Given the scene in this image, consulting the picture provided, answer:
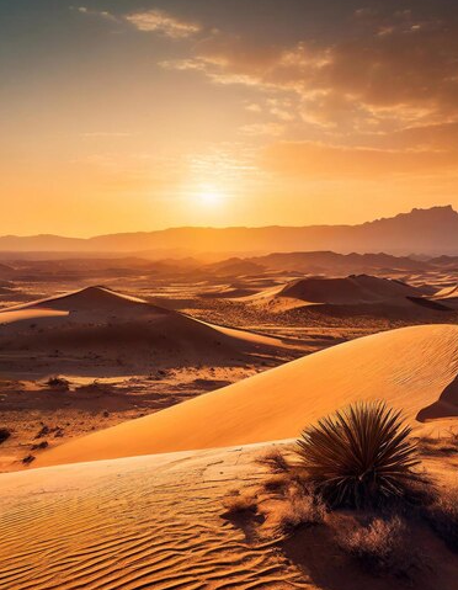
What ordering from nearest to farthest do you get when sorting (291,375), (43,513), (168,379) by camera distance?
1. (43,513)
2. (291,375)
3. (168,379)

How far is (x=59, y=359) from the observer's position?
79.0 ft

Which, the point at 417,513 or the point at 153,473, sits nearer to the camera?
the point at 417,513

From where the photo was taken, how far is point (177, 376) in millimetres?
22257

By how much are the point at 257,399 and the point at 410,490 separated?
28.0ft

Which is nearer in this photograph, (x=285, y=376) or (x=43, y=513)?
(x=43, y=513)

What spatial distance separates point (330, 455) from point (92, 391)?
49.9ft

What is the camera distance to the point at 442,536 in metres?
3.99

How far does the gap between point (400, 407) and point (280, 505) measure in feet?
18.1

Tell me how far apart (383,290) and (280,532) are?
57.4 m

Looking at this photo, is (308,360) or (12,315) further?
(12,315)

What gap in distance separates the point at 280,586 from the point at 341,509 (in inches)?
48.9

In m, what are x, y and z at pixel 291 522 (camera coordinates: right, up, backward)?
(0.56, -2.05, -4.16)

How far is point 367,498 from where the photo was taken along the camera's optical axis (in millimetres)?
4498

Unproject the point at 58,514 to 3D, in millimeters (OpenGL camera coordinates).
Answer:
(-2027, -2611, -5449)

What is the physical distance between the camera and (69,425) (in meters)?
14.7

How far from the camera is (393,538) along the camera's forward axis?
12.1 feet

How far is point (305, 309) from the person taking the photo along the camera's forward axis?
4720cm

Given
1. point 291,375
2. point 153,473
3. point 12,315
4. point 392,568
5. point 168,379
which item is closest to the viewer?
point 392,568

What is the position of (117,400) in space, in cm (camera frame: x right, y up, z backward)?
(-422, -403, -1753)

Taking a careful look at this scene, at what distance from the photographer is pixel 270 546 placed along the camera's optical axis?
3944 millimetres

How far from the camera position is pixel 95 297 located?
3830cm

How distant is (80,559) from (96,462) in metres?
5.63
